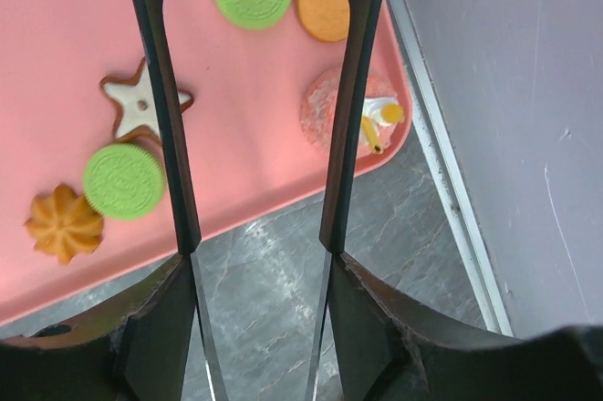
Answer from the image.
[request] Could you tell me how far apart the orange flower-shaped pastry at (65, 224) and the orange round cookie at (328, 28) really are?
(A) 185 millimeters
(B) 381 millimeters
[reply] (A)
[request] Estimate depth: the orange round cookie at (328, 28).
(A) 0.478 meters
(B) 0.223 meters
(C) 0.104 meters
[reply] (B)
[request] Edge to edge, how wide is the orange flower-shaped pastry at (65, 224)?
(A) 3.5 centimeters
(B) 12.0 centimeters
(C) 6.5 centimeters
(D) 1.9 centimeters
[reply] (A)
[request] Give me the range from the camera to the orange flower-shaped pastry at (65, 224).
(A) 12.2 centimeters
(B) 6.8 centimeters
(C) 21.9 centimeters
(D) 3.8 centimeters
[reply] (C)
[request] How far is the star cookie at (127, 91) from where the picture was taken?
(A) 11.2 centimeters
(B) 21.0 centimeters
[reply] (B)
